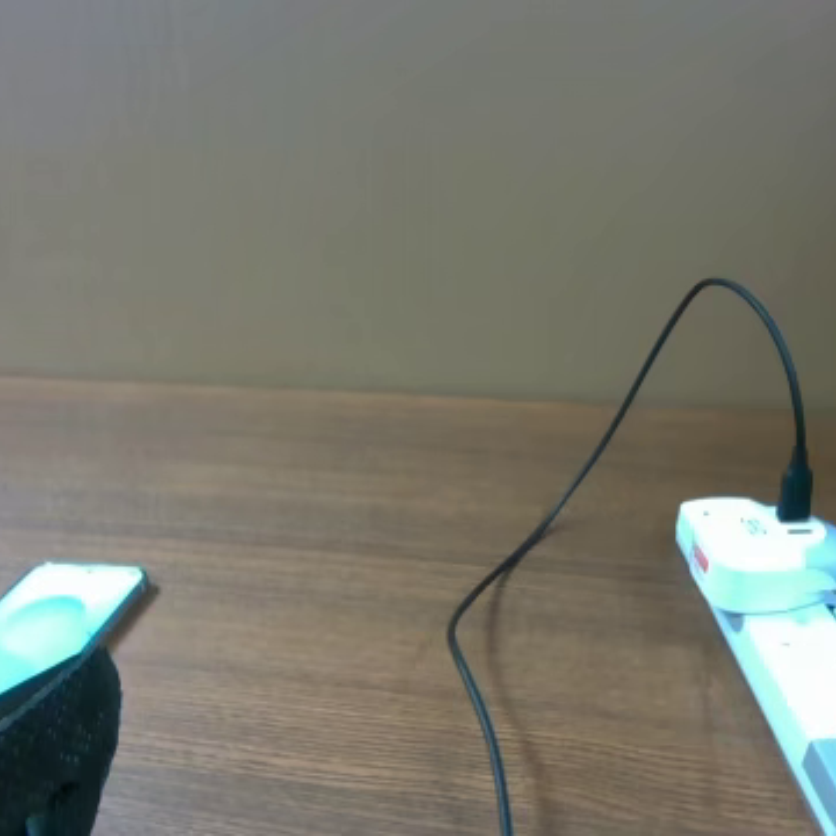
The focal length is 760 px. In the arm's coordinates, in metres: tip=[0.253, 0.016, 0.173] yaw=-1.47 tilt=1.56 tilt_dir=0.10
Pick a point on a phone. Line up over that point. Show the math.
Phone: pixel (68, 600)
Where the gripper would land: below the image
Offset right in the image ≈ -0.217 m
Offset up in the image ≈ 0.239 m
Image right, in the arm's axes = (cos(yaw), sin(yaw)) = (cos(-1.47), sin(-1.47)) = (0.101, -0.995)
Image up, in the arm's axes = (-sin(yaw), cos(yaw)) = (0.995, 0.101)
Move = offset right * image right + offset up * image up = -0.217 * (0.101, -0.995) + 0.239 * (0.995, 0.101) = (0.216, 0.240) m
Goal = tip + move = (0.253, 0.016) + (0.216, 0.240) = (0.469, 0.256) m
Length of the move = sqrt(0.216^2 + 0.240^2) = 0.323 m
Lined up before the move (within 0.02 m)? 0.323 >= 0.02, so no
